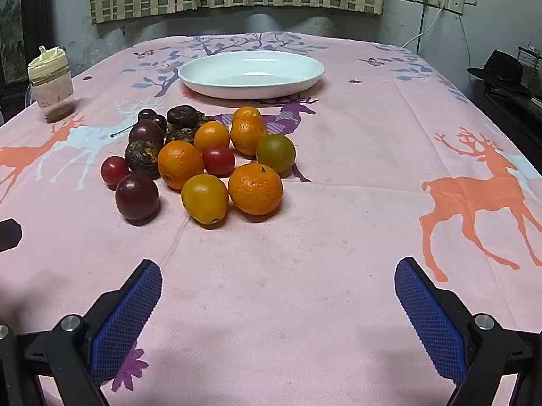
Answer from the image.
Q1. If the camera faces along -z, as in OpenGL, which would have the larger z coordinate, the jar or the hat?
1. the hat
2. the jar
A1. 2.

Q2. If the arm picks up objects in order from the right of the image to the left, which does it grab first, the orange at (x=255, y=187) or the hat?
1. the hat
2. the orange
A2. 1.

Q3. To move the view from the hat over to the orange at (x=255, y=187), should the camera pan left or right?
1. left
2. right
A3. 1.

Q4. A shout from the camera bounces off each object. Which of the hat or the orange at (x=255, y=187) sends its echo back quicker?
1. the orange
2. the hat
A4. 1.

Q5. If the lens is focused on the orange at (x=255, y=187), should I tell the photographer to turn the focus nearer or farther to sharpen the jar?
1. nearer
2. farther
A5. 2.

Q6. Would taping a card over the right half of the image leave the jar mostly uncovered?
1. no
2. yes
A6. 2.

